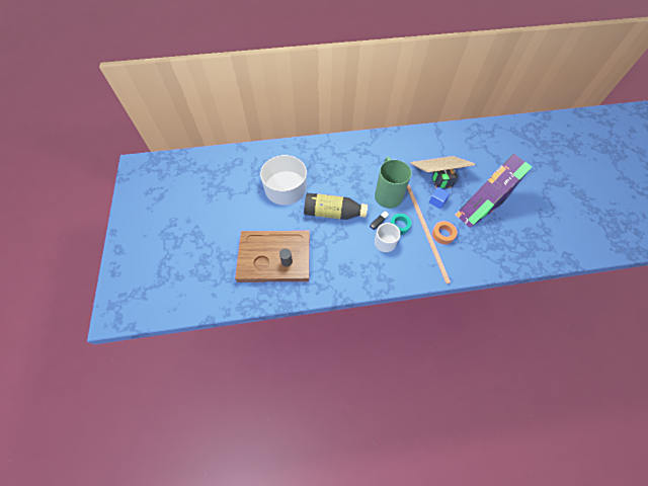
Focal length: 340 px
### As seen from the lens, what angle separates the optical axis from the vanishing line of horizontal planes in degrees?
61°

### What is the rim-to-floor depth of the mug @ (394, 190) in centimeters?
9 cm

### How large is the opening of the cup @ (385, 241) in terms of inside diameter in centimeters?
5 cm

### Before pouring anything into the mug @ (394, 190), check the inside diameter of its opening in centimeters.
7 cm

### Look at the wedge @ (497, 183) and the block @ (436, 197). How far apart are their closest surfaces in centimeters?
4 cm

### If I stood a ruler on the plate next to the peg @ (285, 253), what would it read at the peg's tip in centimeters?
4 cm

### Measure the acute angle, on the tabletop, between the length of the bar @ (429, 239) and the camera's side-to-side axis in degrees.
78°

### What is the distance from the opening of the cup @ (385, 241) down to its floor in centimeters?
4 cm

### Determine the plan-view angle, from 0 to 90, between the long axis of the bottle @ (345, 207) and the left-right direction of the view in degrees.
8°

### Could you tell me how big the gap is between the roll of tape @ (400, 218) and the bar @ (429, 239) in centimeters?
3 cm

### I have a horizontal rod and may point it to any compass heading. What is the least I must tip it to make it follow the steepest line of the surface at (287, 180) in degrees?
0°

